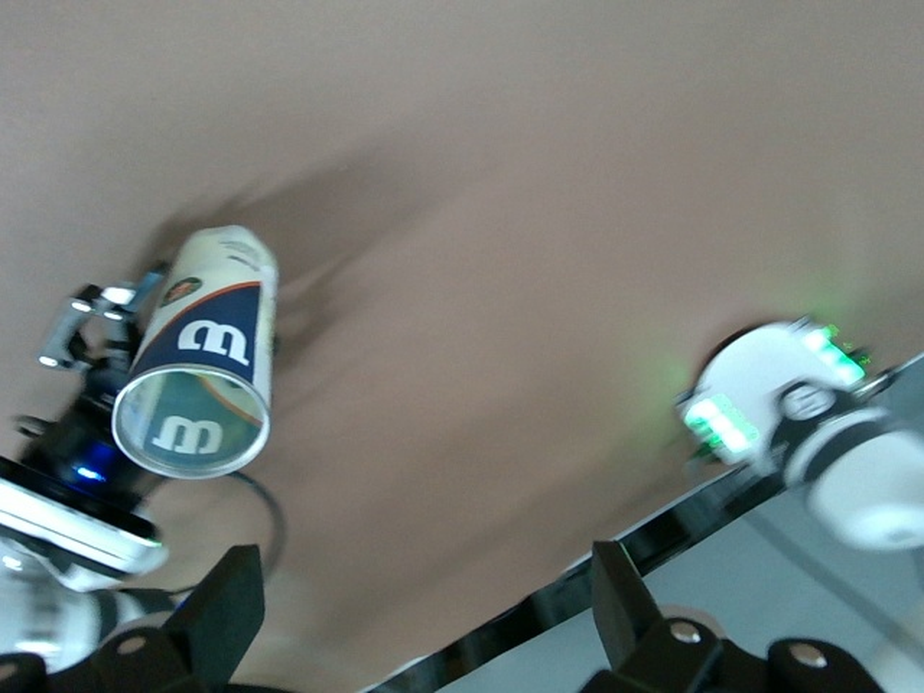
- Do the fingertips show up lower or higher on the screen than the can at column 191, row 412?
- lower
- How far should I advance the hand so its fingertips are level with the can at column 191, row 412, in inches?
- 6.8 inches
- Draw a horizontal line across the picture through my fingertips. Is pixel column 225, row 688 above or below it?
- below
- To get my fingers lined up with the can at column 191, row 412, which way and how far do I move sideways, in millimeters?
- 152 millimeters to the left
